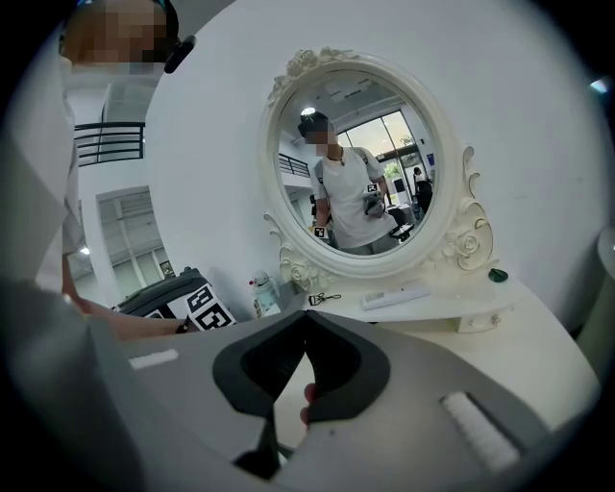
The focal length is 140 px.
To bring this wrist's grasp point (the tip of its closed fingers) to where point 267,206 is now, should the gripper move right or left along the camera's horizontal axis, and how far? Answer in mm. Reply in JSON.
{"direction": "left", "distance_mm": 126}

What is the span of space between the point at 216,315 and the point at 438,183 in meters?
0.57

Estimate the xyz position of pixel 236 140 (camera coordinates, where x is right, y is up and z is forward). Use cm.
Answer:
(-26.7, 38.1, 45.6)

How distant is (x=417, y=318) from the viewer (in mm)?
253

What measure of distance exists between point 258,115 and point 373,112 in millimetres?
361

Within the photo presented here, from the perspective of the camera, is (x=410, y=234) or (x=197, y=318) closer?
(x=197, y=318)

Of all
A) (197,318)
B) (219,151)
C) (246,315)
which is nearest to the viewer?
(197,318)

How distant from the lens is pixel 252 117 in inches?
15.75

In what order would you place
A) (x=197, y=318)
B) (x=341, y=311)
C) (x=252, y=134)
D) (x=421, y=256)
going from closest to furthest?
(x=197, y=318), (x=421, y=256), (x=341, y=311), (x=252, y=134)

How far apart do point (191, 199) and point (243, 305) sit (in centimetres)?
70.2

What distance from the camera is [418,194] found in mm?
318

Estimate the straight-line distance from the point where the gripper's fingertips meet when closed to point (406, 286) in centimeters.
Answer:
35.3

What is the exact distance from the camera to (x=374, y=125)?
0.31m

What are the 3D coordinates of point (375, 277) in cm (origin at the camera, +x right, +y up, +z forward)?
(18.9, -10.0, 37.7)

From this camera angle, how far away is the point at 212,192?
1.976ft

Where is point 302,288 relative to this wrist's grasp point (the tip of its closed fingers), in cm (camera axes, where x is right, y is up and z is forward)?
(-1.2, -12.1, 41.1)

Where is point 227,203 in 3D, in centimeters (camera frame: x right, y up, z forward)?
(-34.7, 16.5, 57.6)

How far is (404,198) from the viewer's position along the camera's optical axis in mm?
339

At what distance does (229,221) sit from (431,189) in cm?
73.7

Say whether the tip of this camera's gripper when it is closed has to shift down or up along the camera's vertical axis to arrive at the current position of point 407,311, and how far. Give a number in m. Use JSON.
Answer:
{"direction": "down", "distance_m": 0.110}

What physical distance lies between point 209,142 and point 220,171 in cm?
17.5

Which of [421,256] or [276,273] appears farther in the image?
[276,273]

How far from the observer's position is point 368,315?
0.32 metres

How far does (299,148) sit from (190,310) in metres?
0.50

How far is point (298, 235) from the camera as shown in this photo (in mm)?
452

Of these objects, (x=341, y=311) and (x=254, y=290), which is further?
(x=254, y=290)

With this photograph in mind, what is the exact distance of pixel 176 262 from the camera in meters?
1.23
